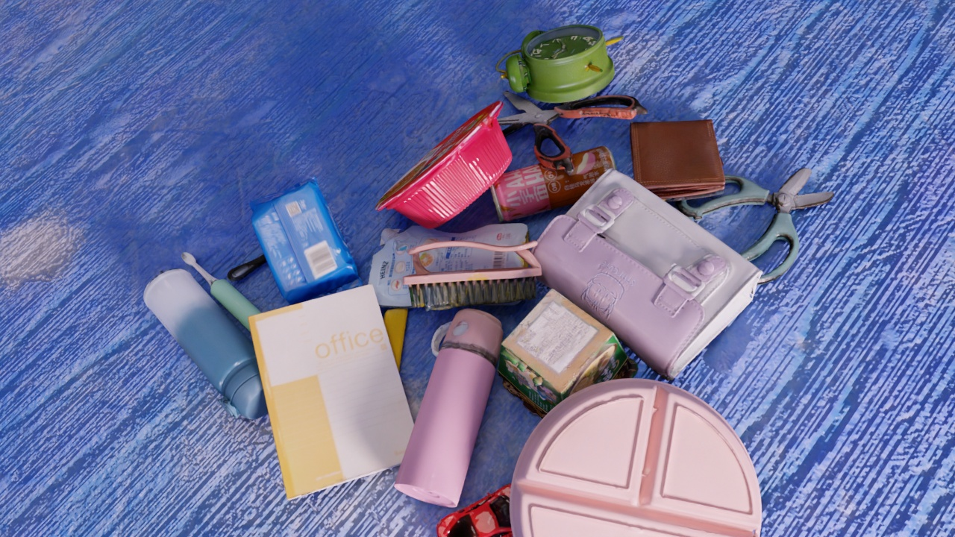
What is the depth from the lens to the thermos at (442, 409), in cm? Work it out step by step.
Edge pixels: (481, 310), (422, 501)
Real size across the view ≈ 20.9 cm
Size in the image = √((481 - 422)² + (501 - 310)²) = 200 px
Focal length ≈ 680 px
Distance = focal length · real size / size in the image = 680 · 20.9 / 200 = 71.1 cm
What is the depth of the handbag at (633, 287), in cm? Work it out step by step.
Edge pixels: (568, 211), (721, 332)
Real size across the view ≈ 20.8 cm
Size in the image = √((721 - 568)² + (332 - 211)²) = 195 px
Distance = focal length · real size / size in the image = 680 · 20.8 / 195 = 72.5 cm
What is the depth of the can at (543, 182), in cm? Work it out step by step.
Edge pixels: (493, 200), (615, 166)
Real size across the view ≈ 15.1 cm
Size in the image = √((615 - 493)² + (200 - 166)²) = 127 px
Distance = focal length · real size / size in the image = 680 · 15.1 / 127 = 80.9 cm
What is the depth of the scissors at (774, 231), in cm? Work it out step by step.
Edge pixels: (680, 200), (768, 282)
Real size across the view ≈ 13.7 cm
Size in the image = √((768 - 680)² + (282 - 200)²) = 120 px
Distance = focal length · real size / size in the image = 680 · 13.7 / 120 = 77.6 cm
